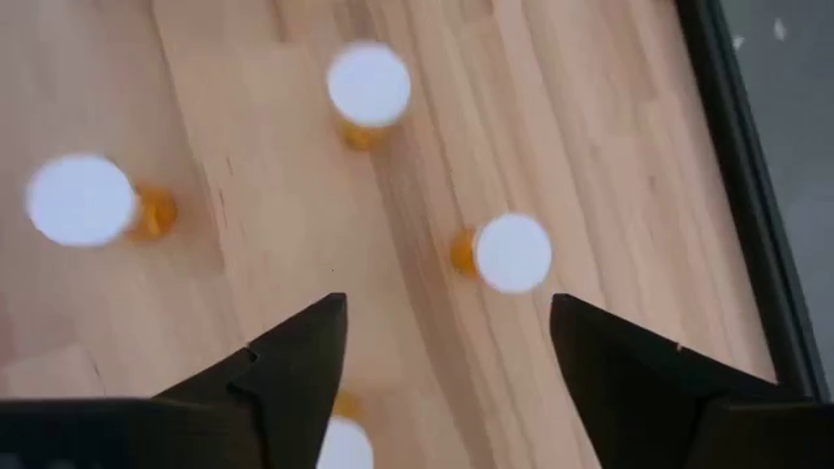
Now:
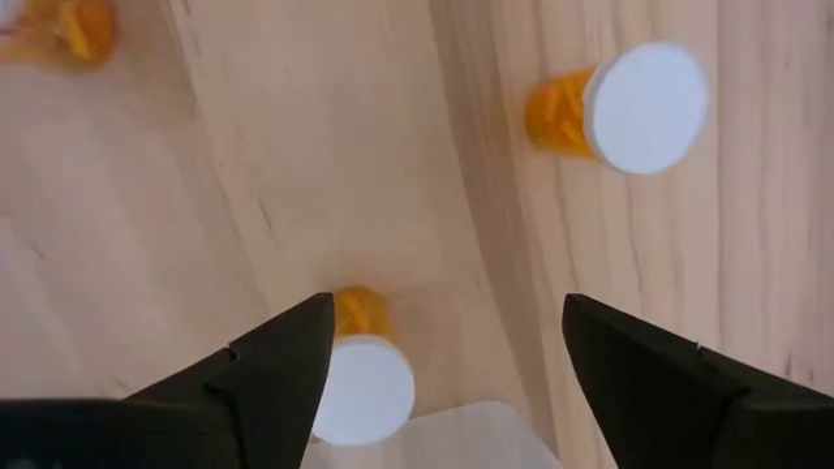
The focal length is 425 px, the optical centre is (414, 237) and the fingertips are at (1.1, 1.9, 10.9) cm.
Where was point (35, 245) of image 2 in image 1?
[96, 365]
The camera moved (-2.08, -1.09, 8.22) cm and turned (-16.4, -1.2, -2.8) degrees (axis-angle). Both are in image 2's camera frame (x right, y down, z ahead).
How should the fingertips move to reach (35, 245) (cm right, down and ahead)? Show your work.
Match in image 1: (96, 365)
Lens distortion: small
With the camera's turn undone = (96, 365) rotated by (16.4, 1.2, 2.8) degrees = (118, 224)
Disparity in x = 118 − 35 = 83 px
Pixels from centre = 118 − 414 = -296 px
Depth = (focal length × move right − pixels from centre × move ahead) / disparity = (425 × (-2.08) − (-296) × 8.22) / 83 = (-884 − (-2433.12)) / 83 = 1549.12 / 83 = 18.7 cm
Right of the camera ≈ -16.9 cm
Down from the camera ≈ 0.3 cm
Offset = (right, down, depth) − fingertips = (-16.9, 0.3, 18.7) − (1.1, 1.9, 10.9) = (-18.0, -1.6, 7.8) cm
Between the fingers? no
